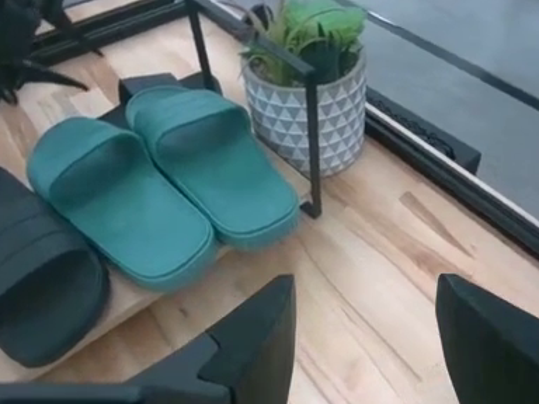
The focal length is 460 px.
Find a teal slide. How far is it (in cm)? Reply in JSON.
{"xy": [93, 176], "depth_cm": 41.9}
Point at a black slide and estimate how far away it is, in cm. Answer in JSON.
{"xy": [18, 265], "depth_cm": 34.7}
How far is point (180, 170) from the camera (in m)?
0.44
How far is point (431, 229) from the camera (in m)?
0.48
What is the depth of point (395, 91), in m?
2.10
